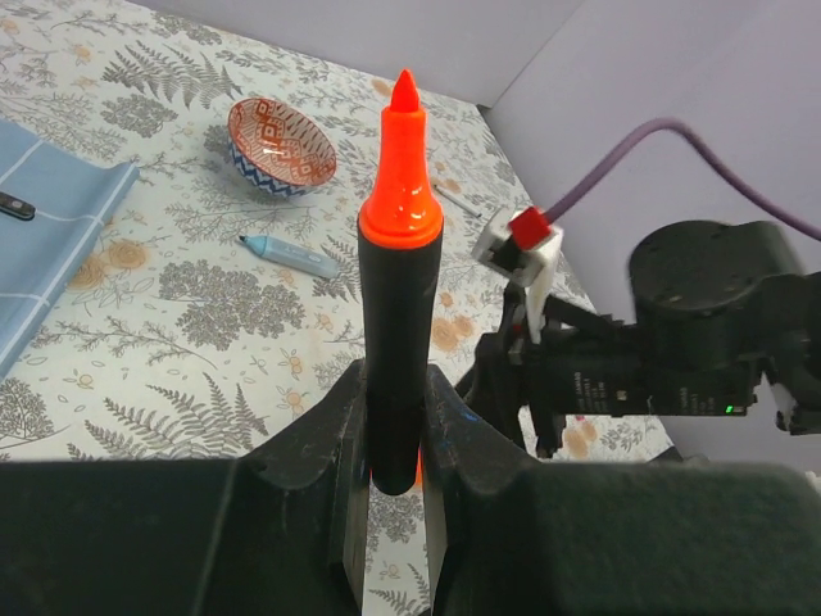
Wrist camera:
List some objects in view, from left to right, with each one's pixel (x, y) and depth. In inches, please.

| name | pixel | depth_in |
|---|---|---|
| blue cloth | [73, 199] | 16.0 |
| light blue marker | [268, 248] | 19.1 |
| patterned bowl | [279, 149] | 22.1 |

